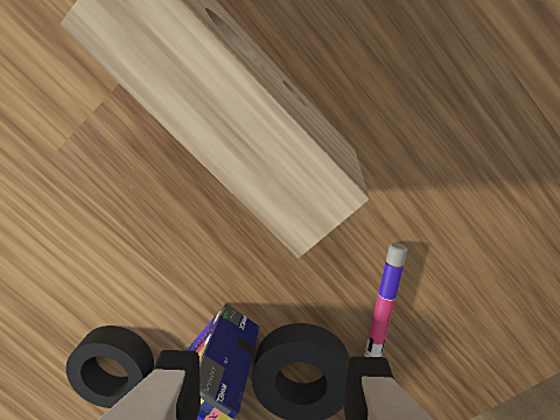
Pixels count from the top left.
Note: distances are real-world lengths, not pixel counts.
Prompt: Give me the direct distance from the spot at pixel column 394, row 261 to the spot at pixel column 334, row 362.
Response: approximately 7.0 cm

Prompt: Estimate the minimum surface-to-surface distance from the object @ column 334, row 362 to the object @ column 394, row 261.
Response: approximately 0.6 cm

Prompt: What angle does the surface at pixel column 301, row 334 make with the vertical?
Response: approximately 0°

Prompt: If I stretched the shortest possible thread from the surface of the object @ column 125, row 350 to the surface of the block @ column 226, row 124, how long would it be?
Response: approximately 15.1 cm

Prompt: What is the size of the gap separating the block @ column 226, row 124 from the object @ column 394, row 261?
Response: approximately 5.3 cm

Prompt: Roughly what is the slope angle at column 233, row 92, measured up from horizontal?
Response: approximately 0°

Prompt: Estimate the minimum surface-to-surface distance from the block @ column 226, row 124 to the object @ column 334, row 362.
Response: approximately 8.5 cm

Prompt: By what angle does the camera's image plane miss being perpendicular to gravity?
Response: approximately 21°

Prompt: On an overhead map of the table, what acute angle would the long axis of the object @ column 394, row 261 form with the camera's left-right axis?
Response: approximately 83°

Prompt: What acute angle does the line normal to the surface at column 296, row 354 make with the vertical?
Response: approximately 0°

